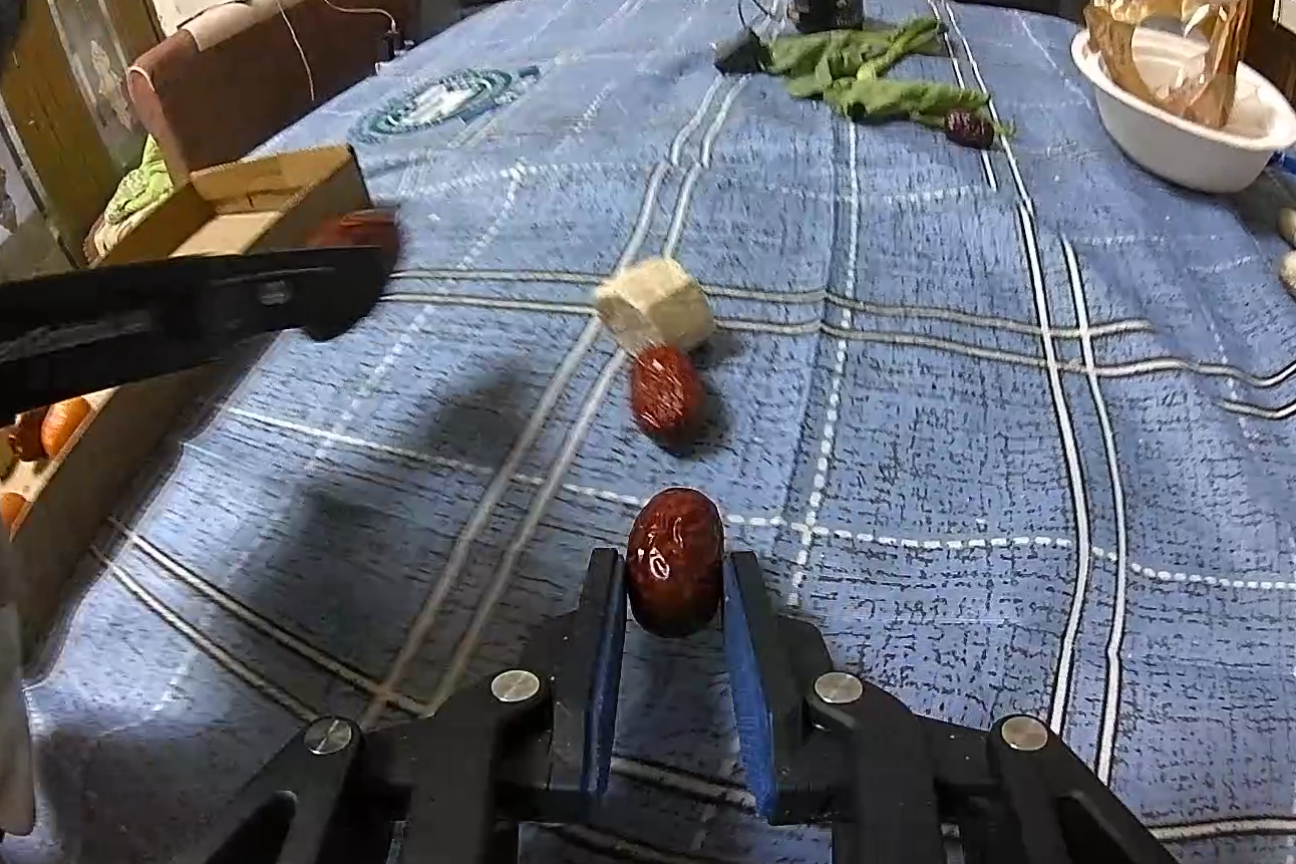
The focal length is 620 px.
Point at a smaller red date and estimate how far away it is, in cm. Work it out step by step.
Location: (674, 573)
Endpoints: (625, 562), (723, 562)
Size in pixels = 723 - 625 = 98 px
Physical size ≈ 1.9 cm
Distance = focal length · physical size / size in pixels = 620 · 1.9 / 98 = 12.0 cm
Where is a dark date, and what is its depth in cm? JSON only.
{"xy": [968, 128], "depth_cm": 26.2}
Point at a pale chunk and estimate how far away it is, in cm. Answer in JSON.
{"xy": [655, 316], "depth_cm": 17.4}
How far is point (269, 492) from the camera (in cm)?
17.5
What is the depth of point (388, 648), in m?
0.14
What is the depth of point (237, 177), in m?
0.32
